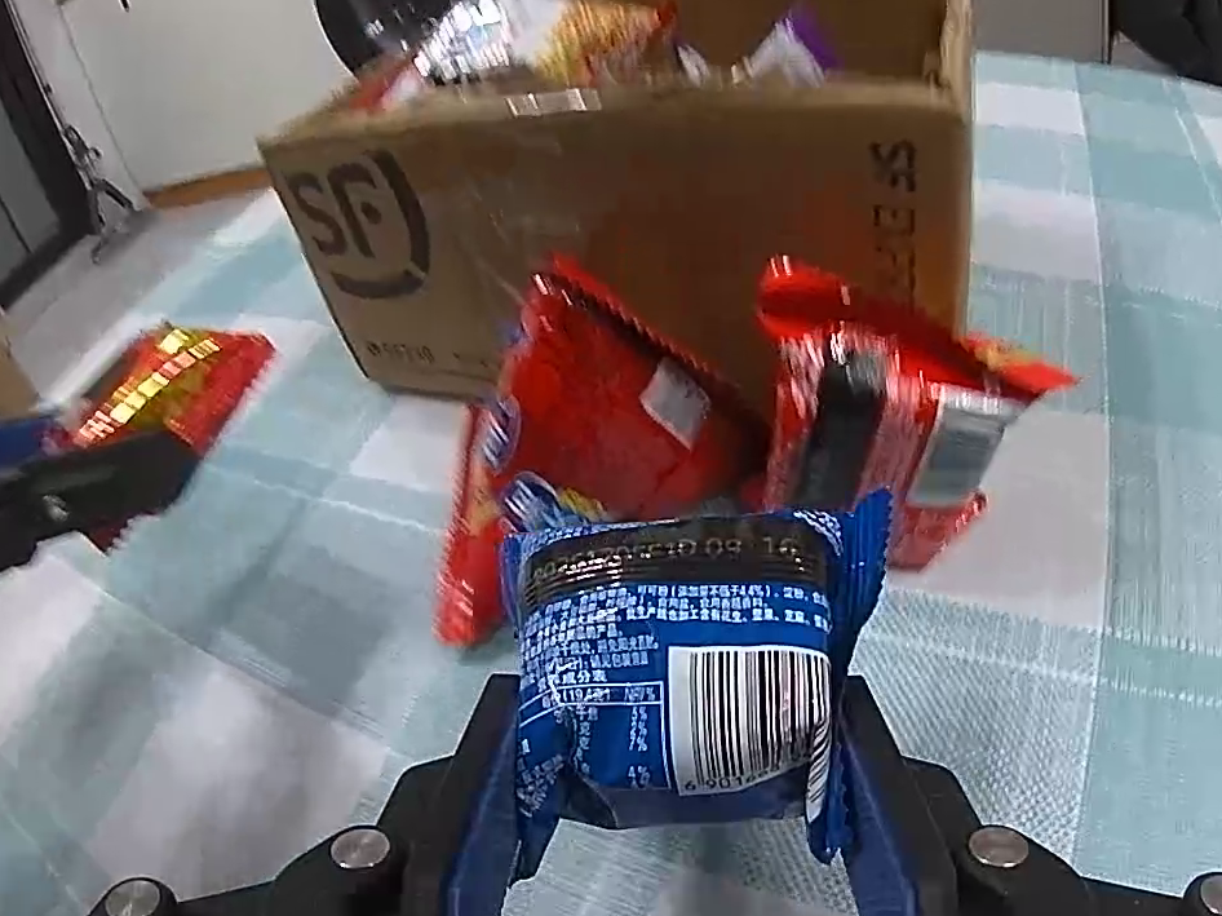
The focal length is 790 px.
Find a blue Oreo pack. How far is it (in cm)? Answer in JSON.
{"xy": [685, 653], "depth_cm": 10.5}
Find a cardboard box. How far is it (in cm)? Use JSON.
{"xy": [426, 209], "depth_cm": 19.7}
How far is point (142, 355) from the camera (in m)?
0.17
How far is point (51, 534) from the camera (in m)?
0.13
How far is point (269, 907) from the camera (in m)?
0.06
